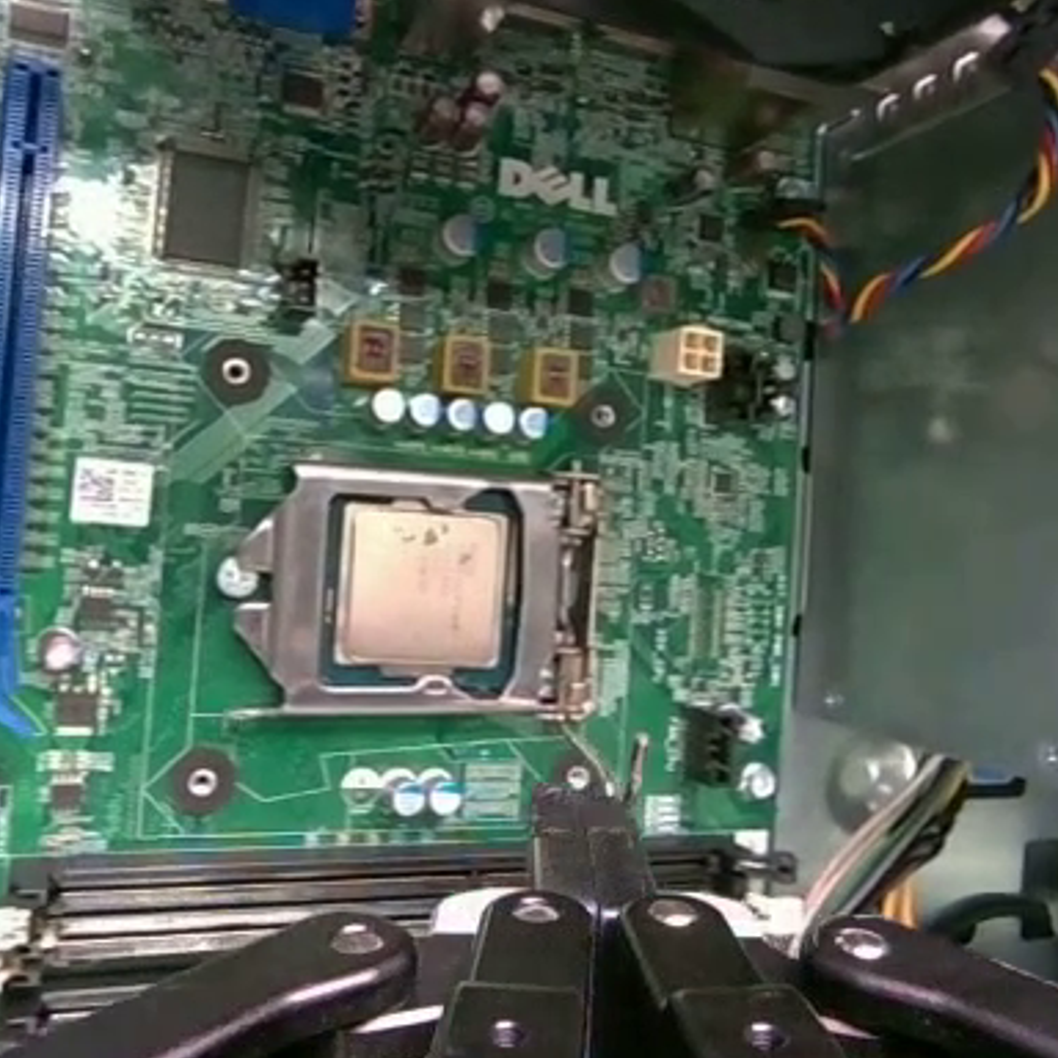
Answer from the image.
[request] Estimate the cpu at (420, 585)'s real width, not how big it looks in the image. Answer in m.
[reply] 0.033 m.
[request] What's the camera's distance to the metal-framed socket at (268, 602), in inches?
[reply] 8.0 in.
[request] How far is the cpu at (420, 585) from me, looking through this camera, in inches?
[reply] 8.2 in.
